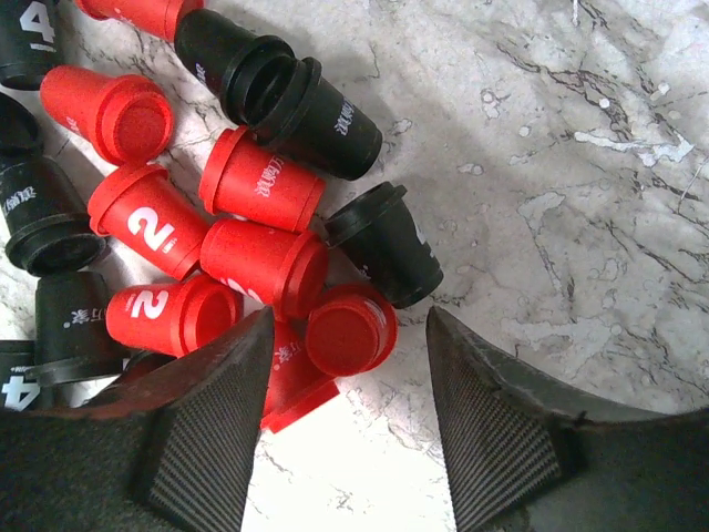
Query: camera to the point at x=263, y=39 distance pls
Use centimeters. Digits only.
Result: 15.4
Query: Depth check: is the point at x=121, y=106 in front of the point at x=404, y=49 from the camera's point of view? (yes/no)
Result: yes
Query: How far is the point at x=59, y=381 from where the picture was taken (centimeters)? Digits only.
Result: 16.1
Query: How far away does the point at x=691, y=68 sit from the point where this was shot (centimeters)? Digits only.
Result: 17.5
Query: distance from camera to the point at x=76, y=87 (centimeters)? Digits only.
Result: 16.4
Query: What is the direct line distance between the point at x=691, y=68 and the point at x=59, y=381 (centimeters)? Digits only.
Result: 27.7
Query: How distant is the point at x=263, y=39 from the point at x=404, y=49 (centimeters)? Digits only.
Result: 6.2
